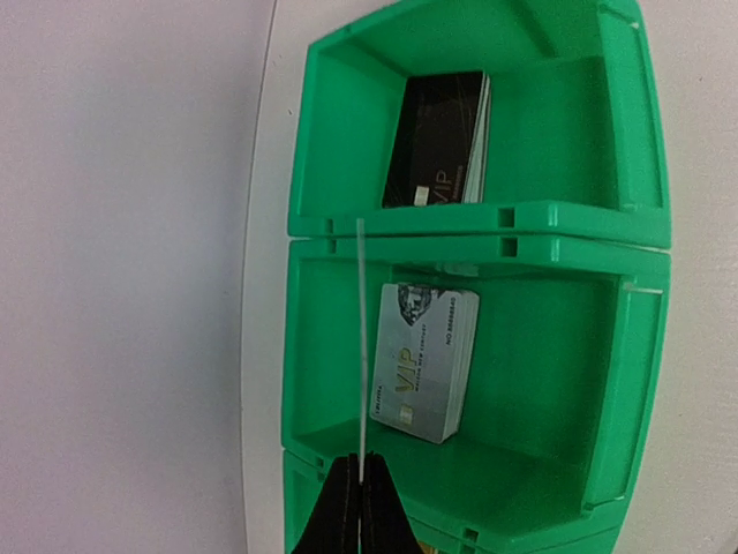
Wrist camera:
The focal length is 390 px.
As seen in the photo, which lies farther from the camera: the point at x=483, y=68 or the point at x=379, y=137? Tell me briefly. The farther one is the point at x=379, y=137.
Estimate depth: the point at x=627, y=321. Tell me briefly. Depth: 12.5 centimetres.
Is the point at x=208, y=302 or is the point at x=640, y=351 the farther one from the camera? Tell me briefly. The point at x=208, y=302 is further.
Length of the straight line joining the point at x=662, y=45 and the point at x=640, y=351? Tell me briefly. approx 15.7 centimetres
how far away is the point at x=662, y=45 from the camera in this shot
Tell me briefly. It's about 13.9 centimetres away.
